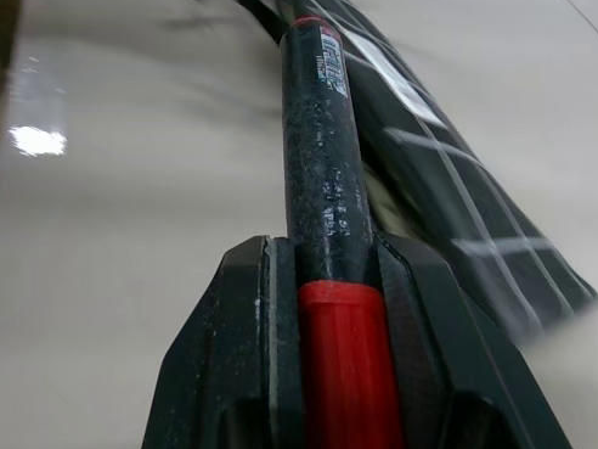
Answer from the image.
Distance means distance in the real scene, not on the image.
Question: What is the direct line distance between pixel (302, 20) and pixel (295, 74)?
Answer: 24 millimeters

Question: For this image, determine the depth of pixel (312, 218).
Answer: 92 millimeters

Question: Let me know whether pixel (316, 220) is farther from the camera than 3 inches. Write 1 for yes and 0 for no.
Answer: 1

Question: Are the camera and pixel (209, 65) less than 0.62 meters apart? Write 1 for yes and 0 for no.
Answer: 1

